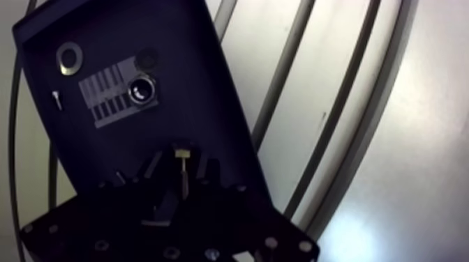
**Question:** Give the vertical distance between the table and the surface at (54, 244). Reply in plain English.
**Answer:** It's 10.1 centimetres up.

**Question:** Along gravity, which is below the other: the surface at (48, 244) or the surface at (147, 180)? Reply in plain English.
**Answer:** It's the surface at (147, 180).

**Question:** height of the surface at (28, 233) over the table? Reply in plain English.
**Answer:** Its height is 10.0 centimetres.

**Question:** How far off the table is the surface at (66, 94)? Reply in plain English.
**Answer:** It's 0.0 centimetres up.

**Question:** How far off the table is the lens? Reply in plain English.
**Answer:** It's 17.2 centimetres up.

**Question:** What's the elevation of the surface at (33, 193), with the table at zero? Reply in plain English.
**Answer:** Its height is 0.0 centimetres.

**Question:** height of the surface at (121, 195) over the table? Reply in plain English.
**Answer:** It's 6.5 centimetres up.

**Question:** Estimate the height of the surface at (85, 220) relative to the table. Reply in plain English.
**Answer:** Its height is 8.3 centimetres.

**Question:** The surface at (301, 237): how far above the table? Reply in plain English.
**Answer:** It's 9.3 centimetres up.

